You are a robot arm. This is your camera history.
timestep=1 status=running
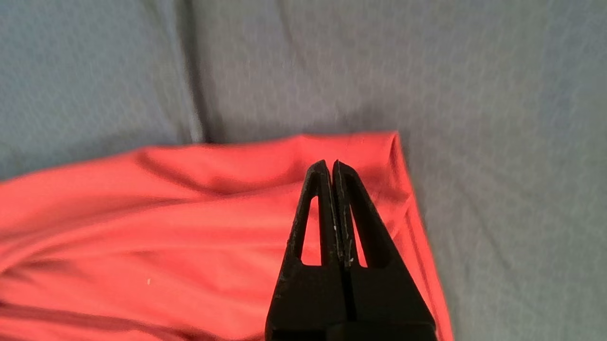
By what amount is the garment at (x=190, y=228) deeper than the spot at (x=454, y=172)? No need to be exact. about 3 cm
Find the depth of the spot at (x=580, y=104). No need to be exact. about 14 cm
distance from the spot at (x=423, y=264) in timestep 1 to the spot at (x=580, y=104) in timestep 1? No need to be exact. about 11 cm
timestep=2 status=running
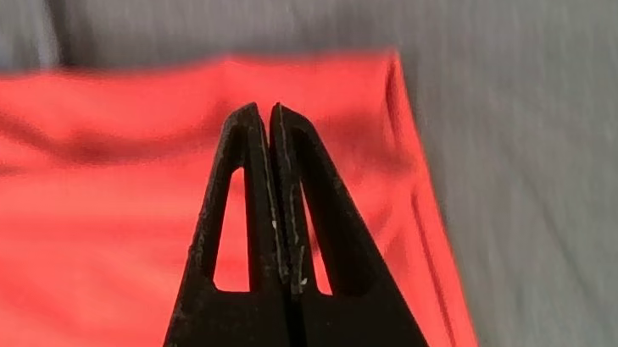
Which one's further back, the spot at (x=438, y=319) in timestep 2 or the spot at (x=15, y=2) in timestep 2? the spot at (x=438, y=319) in timestep 2
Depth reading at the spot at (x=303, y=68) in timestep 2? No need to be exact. about 16 cm
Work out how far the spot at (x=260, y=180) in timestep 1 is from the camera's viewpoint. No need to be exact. about 17 cm
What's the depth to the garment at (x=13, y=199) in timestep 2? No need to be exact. about 17 cm
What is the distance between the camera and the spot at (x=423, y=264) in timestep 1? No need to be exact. about 17 cm
